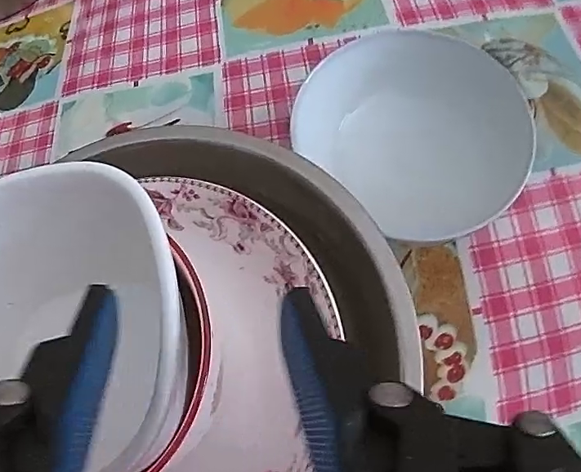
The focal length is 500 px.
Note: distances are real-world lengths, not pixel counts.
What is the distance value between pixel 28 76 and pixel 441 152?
1.030 ft

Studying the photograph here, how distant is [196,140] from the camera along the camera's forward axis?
0.748ft

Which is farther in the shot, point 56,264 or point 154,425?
point 56,264

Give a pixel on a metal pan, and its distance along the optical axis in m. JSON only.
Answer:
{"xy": [373, 245], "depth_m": 0.191}

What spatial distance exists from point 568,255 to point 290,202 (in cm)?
15.4

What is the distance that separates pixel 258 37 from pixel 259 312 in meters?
0.196

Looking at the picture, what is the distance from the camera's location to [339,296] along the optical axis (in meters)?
0.190

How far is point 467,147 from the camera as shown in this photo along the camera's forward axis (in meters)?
0.242

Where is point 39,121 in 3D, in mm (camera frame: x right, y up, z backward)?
(-180, 81, -323)

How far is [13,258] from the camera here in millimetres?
164

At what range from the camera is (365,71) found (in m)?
0.249

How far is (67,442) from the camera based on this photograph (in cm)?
7.0

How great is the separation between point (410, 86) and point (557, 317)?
14.1 centimetres

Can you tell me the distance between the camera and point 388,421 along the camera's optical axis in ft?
0.251

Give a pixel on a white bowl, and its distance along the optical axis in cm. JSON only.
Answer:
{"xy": [37, 310], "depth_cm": 17.3}

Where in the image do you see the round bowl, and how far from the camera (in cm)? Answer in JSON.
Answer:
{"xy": [413, 139], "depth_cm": 25.0}

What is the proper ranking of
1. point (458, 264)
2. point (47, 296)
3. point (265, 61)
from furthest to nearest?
point (265, 61) > point (458, 264) > point (47, 296)

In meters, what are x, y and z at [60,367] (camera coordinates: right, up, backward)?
(-0.041, -0.025, -0.083)

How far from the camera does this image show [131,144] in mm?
233

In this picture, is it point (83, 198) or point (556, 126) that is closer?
point (83, 198)
